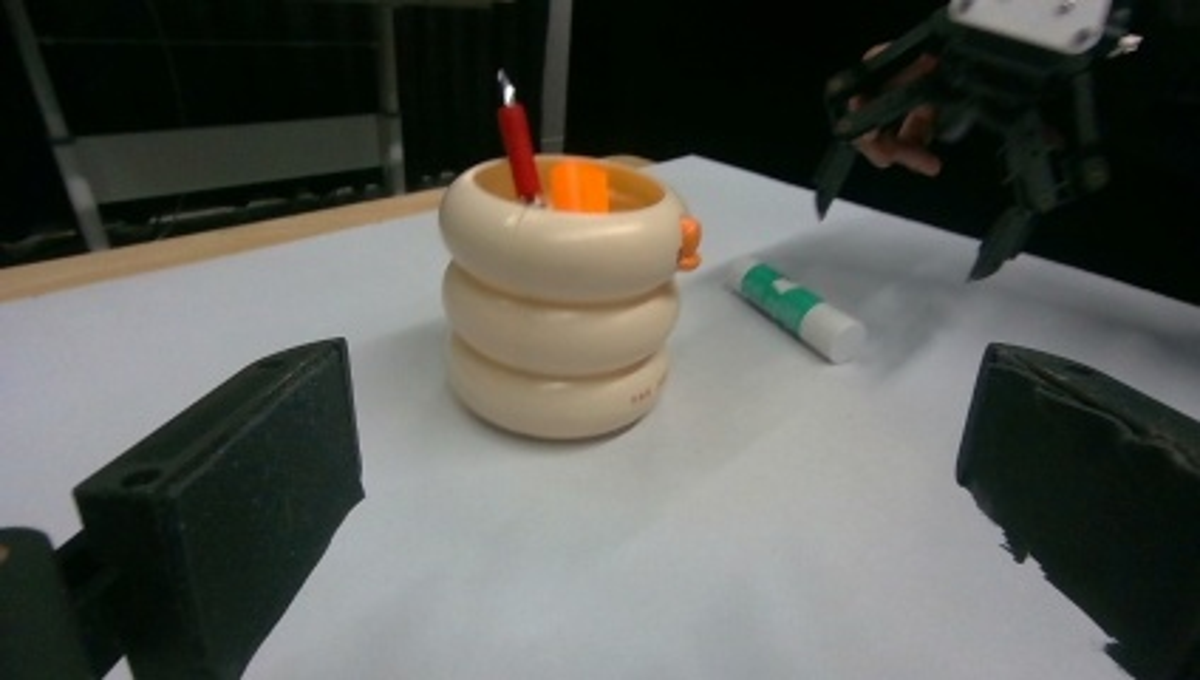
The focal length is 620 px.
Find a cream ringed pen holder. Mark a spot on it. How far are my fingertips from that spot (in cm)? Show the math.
Where the fingertips would meet: at (652, 382), depth ≈ 11.4 cm
Cream ringed pen holder: at (561, 293), depth ≈ 22.4 cm
Ahead = object depth − fingertip depth = 22.4 − 11.4 = 11.0 cm
Right of the fingertips ≈ -2.3 cm
Down from the fingertips ≈ -2.5 cm
Distance = √(ahead² + right² + down²) = √(11.0² + (-2.3)² + (-2.5)²) = 11.5 cm
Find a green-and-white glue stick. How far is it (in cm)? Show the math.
Location: (785, 301)
Edges: (781, 327), (807, 290)
Apparent size = √((807 − 781)² + (327 − 290)²) = 45 px
Real size ≈ 2.6 cm
Depth = focal length × real size / apparent size = 620 × 2.6 / 45 = 35.8 cm
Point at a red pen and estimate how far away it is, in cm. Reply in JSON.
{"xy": [513, 123], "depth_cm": 26.2}
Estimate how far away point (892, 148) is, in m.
0.352
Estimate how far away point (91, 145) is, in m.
1.344
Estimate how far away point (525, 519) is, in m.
0.226
